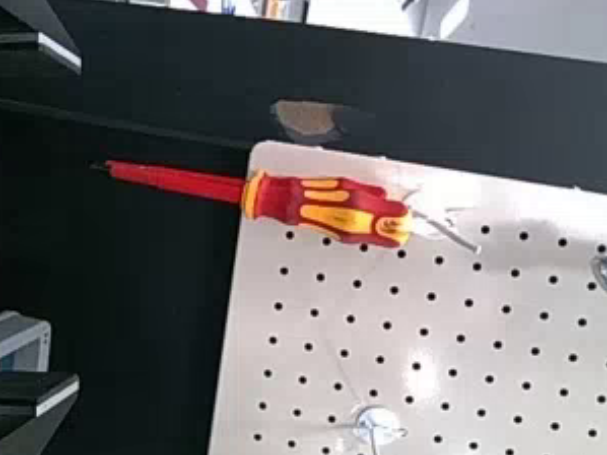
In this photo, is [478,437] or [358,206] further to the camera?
[478,437]

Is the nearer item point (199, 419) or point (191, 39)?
point (191, 39)

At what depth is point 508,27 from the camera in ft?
4.611

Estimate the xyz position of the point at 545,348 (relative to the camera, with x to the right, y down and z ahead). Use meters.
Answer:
(0.188, 0.094, 0.348)

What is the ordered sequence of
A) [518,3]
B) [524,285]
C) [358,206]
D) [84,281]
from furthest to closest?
[518,3] > [84,281] > [524,285] > [358,206]

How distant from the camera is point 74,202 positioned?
0.393 meters

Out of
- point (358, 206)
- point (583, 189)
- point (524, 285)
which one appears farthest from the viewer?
point (583, 189)

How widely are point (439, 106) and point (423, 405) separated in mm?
244

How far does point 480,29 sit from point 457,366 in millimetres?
1368

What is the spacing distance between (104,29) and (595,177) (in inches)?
17.07

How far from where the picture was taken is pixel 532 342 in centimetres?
34.7

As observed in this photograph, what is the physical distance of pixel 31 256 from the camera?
403 millimetres

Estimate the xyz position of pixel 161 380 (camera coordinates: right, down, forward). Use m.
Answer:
(-0.136, 0.146, 0.414)

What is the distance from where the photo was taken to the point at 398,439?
0.363 m

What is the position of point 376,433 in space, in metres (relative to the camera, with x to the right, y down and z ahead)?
(0.059, 0.168, 0.360)

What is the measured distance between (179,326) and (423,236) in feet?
0.762

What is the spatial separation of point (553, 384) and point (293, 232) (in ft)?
0.778

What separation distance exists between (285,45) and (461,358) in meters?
0.293

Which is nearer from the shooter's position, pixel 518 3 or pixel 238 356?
pixel 238 356

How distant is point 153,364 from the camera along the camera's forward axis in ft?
1.351

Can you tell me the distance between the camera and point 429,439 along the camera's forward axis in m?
0.362

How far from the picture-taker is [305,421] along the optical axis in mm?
365

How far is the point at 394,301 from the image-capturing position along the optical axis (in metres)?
0.348
